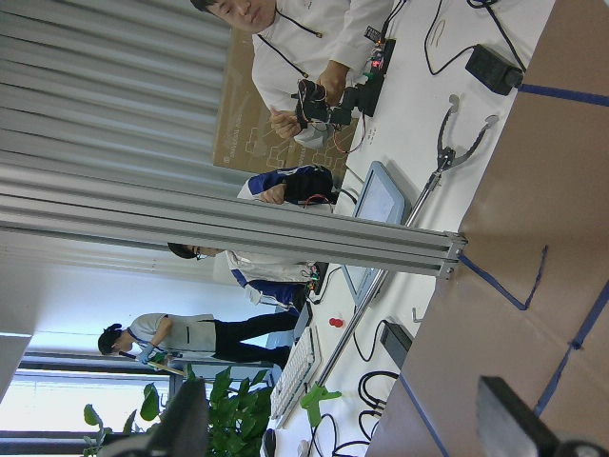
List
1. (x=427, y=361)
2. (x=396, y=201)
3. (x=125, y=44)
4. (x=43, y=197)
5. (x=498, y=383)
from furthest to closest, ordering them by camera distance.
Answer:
(x=125, y=44) → (x=396, y=201) → (x=427, y=361) → (x=43, y=197) → (x=498, y=383)

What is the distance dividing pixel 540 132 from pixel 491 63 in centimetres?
22.9

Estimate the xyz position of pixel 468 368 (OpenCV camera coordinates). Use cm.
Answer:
(21.8, 18.9, 59.4)

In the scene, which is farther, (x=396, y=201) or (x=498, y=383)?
(x=396, y=201)

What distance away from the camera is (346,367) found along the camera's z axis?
3.619 ft

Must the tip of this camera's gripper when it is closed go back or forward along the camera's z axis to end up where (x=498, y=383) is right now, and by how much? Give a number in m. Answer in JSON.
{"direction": "back", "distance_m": 0.024}

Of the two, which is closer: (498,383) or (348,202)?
(498,383)

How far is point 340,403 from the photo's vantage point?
43.74 inches

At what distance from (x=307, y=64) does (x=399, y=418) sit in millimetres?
1126

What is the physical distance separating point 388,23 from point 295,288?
3.156 feet

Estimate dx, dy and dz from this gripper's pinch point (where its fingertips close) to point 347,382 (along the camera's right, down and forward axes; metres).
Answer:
(0.090, 0.320, 0.927)

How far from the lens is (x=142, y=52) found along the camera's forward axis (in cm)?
302.6

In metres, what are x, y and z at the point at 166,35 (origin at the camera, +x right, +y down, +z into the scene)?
(-0.956, -1.313, 3.009)

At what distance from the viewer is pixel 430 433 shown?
25.58 inches

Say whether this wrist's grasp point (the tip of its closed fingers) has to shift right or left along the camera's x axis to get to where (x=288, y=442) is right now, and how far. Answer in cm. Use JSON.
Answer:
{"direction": "left", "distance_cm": 6.9}

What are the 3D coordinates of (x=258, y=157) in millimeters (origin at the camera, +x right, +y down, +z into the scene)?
(-323, -477, 2975)

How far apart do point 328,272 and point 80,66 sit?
8.544 ft

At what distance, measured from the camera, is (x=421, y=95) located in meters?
0.954

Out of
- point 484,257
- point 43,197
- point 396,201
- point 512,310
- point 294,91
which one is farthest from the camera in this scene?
point 294,91

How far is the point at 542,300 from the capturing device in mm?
497

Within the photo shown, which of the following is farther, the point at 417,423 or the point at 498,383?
the point at 417,423

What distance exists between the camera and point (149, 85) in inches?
121.78

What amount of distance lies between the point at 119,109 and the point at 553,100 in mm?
3127

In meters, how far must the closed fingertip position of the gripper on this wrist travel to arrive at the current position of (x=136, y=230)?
0.405

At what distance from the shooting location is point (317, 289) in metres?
1.368

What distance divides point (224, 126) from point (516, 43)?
7.755 ft

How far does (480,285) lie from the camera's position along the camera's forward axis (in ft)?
1.953
